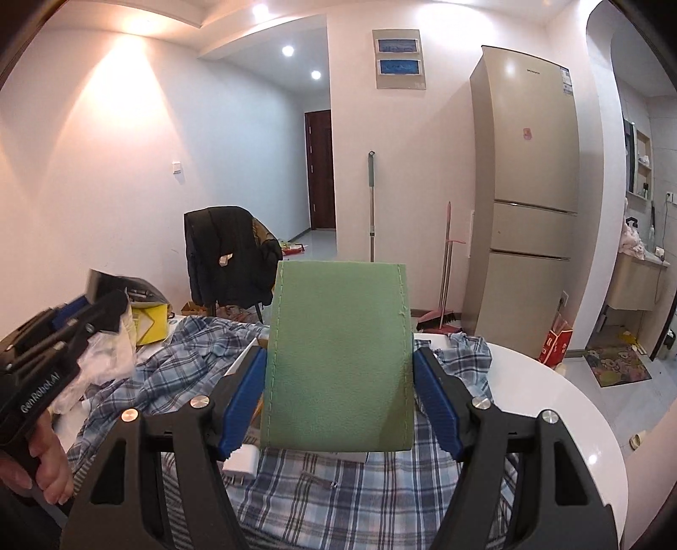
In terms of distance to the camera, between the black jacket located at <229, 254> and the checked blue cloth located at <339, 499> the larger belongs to the black jacket.
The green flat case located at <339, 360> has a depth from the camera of 0.4 feet.
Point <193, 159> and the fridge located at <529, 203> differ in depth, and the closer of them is the fridge located at <529, 203>.
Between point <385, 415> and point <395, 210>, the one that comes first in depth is point <385, 415>.
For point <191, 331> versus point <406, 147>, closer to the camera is point <191, 331>.
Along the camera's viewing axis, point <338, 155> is 5.2 feet out.
